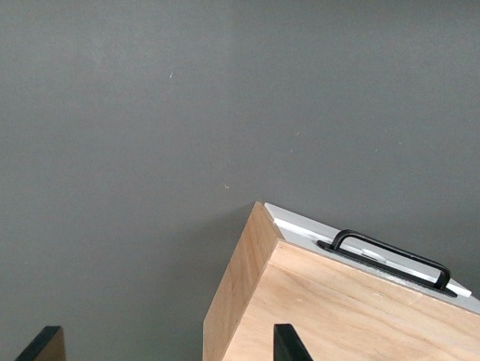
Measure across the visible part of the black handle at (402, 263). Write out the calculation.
Actual size ≈ 16.1 cm
Edges: (334, 238), (448, 280)
Apparent size = √((448 - 334)² + (280 - 238)²) = 121 px
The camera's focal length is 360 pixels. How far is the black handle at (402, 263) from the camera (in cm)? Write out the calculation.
Depth = focal length · actual size / apparent size = 360 · 16.1 / 121 = 47.9 cm
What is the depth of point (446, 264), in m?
0.646
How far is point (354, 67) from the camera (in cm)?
57.0
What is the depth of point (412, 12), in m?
0.547
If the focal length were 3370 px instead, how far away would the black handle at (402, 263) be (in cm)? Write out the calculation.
Depth = focal length · actual size / apparent size = 3370 · 16.1 / 121 = 448.4 cm
